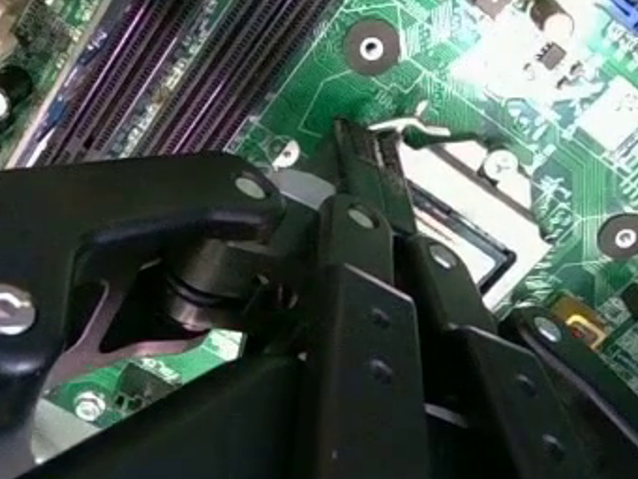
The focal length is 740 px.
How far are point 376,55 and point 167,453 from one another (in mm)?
104

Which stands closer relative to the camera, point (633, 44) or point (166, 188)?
point (166, 188)

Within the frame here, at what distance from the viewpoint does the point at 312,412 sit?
0.08m

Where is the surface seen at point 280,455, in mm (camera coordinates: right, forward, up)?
(-4, 74, -21)

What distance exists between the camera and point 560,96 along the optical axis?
156 millimetres

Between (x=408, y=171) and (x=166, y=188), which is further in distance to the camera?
(x=408, y=171)

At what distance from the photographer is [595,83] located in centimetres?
15.4

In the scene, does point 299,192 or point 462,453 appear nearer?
point 462,453

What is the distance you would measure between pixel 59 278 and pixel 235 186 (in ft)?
0.13

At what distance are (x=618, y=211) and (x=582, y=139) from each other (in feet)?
0.07

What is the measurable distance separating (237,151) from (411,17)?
46 millimetres

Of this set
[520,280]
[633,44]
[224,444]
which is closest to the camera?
[224,444]

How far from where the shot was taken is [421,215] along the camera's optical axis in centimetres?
16.3

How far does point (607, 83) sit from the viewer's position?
0.15m

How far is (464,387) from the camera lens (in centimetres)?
9.7

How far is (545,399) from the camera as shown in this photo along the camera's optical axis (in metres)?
0.10

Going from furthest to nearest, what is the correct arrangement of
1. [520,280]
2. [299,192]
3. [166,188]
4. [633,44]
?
[520,280]
[633,44]
[299,192]
[166,188]

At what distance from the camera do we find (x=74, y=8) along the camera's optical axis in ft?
0.48

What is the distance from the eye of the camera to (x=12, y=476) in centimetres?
6.8

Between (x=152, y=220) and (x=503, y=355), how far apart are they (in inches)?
1.97

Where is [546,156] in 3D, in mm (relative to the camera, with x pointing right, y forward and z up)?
(50, 163, 18)

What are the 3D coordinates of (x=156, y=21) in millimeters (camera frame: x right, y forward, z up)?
(-32, 142, 42)

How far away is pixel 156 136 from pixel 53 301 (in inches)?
3.39
